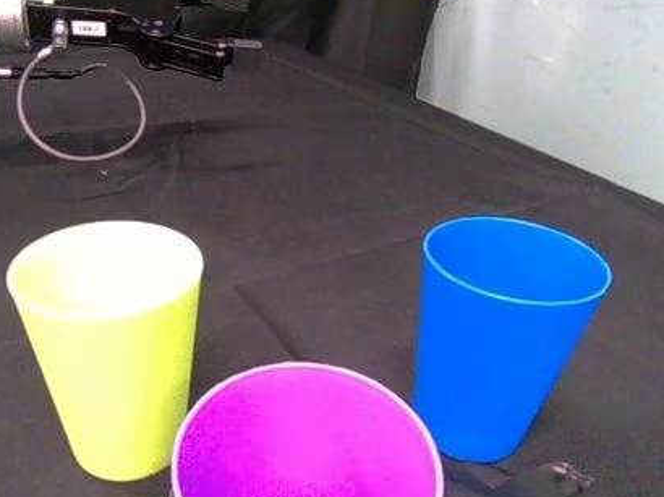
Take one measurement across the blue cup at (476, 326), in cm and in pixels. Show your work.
True size: about 5.5 cm
Endpoints: (421, 296), (560, 373)
Size in the image = sqrt((560 - 421)^2 + (373 - 296)^2) = 159 px
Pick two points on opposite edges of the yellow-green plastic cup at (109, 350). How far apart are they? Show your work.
True size: about 5.3 cm
Endpoints: (44, 376), (196, 316)
Size in the image = sqrt((196 - 44)^2 + (376 - 316)^2) = 163 px
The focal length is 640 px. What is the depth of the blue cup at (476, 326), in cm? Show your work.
Distance = focal length * true size / size in the image = 640 * 5.5 / 159 = 22.1 cm
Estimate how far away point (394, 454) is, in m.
0.164
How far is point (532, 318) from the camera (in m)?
0.200
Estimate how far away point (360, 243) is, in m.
0.402
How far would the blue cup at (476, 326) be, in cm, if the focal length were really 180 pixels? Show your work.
Distance = focal length * true size / size in the image = 180 * 5.5 / 159 = 6.2 cm
